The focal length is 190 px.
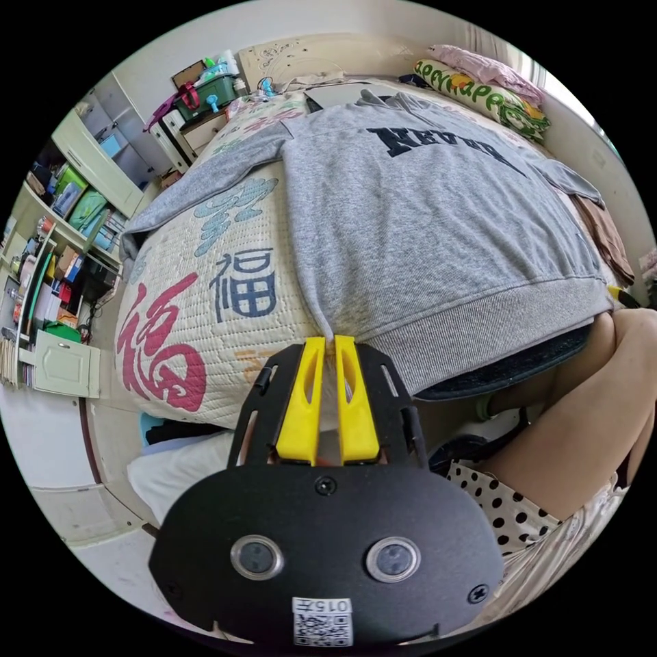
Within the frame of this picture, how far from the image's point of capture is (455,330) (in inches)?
6.85

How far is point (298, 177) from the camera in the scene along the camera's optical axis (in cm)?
25.1

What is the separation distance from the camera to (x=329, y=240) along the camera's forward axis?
0.219m

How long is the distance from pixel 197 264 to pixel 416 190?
1.166 feet

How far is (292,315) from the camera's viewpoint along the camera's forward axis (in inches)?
8.43

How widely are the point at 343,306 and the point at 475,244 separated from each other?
0.617 ft

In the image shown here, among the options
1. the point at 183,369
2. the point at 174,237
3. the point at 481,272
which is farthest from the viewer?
the point at 174,237

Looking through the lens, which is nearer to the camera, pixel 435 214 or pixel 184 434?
pixel 435 214

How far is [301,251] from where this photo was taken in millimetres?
219

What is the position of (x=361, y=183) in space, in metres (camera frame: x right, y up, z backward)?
(0.044, 0.231, -0.235)

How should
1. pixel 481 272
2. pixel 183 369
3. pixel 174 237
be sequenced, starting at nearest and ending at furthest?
1. pixel 481 272
2. pixel 183 369
3. pixel 174 237

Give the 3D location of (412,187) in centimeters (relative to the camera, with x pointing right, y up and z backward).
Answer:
(11.9, 22.2, -22.1)

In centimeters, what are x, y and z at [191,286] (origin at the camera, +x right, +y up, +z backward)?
(-21.2, 7.6, -23.9)

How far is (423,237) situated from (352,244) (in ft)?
0.285

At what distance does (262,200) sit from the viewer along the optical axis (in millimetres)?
277

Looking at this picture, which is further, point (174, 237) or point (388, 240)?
point (174, 237)

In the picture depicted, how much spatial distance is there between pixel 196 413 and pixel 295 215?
0.336m

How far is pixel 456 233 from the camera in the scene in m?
0.194

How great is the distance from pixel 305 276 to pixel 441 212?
203mm

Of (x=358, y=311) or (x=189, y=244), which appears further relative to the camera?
(x=189, y=244)

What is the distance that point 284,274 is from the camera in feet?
0.742

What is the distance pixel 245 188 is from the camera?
0.978 ft

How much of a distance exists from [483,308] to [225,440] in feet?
1.537
